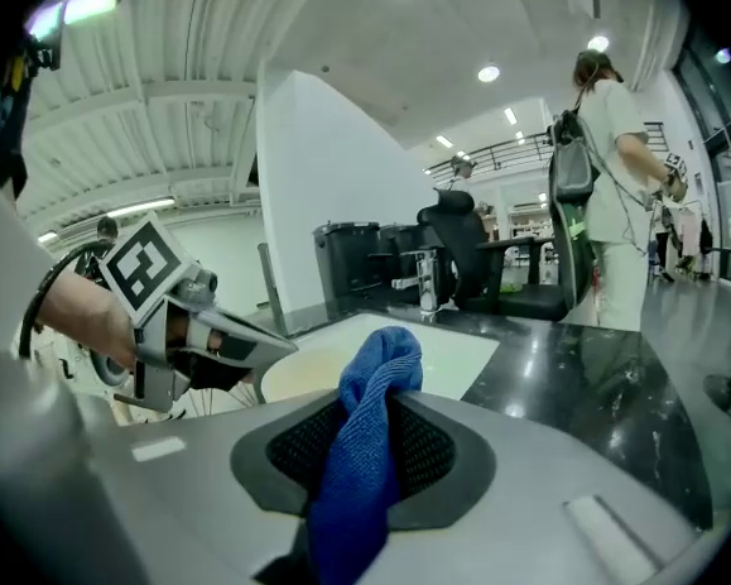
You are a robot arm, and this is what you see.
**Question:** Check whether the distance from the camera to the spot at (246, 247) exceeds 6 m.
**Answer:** No

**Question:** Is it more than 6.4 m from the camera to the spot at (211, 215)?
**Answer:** No

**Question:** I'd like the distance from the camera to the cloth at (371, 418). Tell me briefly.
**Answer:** The camera is 0.08 m from the cloth at (371, 418).

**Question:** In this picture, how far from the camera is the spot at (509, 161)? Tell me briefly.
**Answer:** About 3.95 m.

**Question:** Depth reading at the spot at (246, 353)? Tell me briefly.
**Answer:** About 0.15 m from the camera.

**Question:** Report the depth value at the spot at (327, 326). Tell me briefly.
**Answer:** 0.57 m, roughly.

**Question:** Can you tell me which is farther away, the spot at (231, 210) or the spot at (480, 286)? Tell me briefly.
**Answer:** The farther one is the spot at (231, 210).

